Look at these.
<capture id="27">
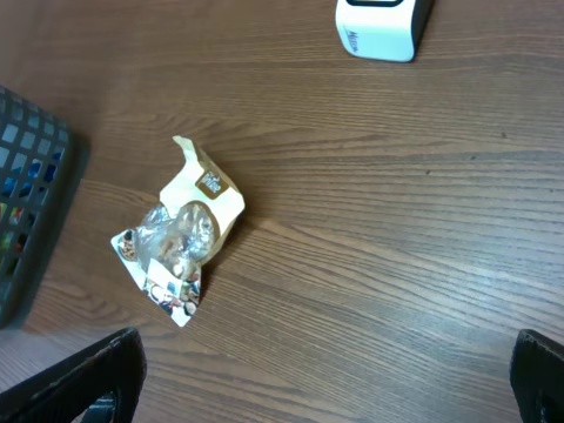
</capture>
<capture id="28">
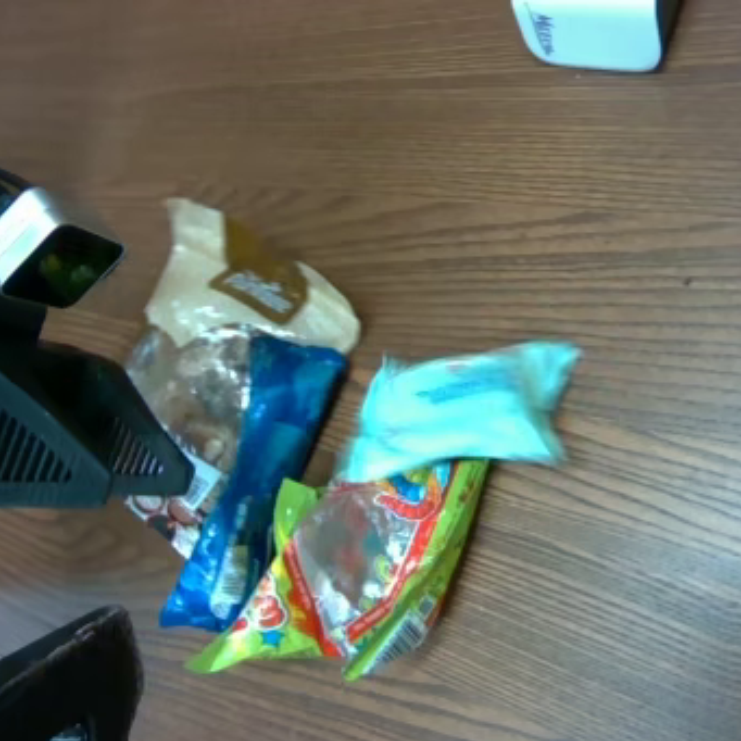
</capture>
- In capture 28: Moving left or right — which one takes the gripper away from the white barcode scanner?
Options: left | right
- left
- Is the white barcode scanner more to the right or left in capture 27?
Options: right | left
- right
